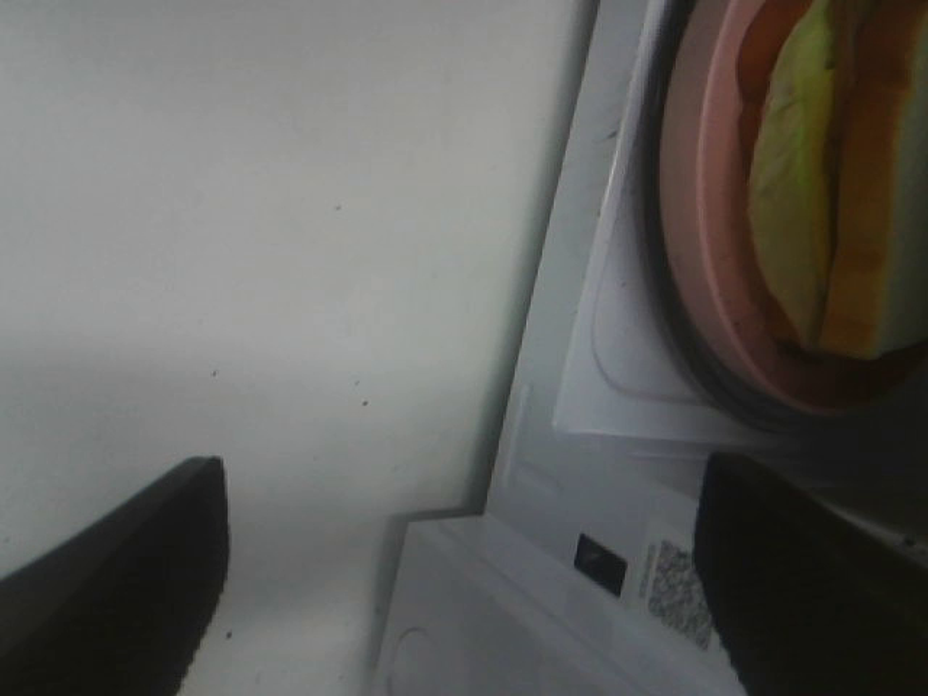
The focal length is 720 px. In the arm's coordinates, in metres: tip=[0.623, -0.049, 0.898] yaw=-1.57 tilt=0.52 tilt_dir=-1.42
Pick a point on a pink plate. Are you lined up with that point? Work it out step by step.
Pink plate: at (703, 181)
Going straight down, the gripper lands at: (239, 303)
Offset right in the image ≈ 0.135 m
Offset up in the image ≈ 0.041 m
Image right, in the arm's axes = (cos(yaw), sin(yaw)) = (cos(-1.57), sin(-1.57)) = (0.001, -1.000)
Image up, in the arm's axes = (-sin(yaw), cos(yaw)) = (1.000, 0.001)
Move = offset right * image right + offset up * image up = 0.135 * (0.001, -1.000) + 0.041 * (1.000, 0.001) = (0.041, -0.135) m
Goal = tip + move = (0.623, -0.049) + (0.041, -0.135) = (0.664, -0.184) m
Distance to move = sqrt(0.041^2 + (-0.135)^2) = 0.141 m
Lined up (within 0.02 m)? 0.141 >= 0.02, so no
